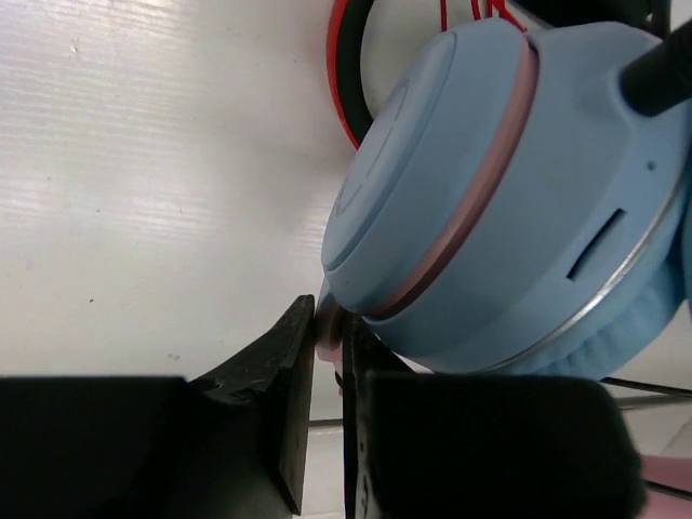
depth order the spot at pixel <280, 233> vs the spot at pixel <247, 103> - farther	the spot at pixel <280, 233>
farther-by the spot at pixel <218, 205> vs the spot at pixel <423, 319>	180 mm
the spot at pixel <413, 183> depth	87 mm
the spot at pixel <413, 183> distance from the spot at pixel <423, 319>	30 mm
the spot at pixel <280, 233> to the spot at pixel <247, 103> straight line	88 mm
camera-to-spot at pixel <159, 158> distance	251 mm
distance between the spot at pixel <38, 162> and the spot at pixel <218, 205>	100 mm
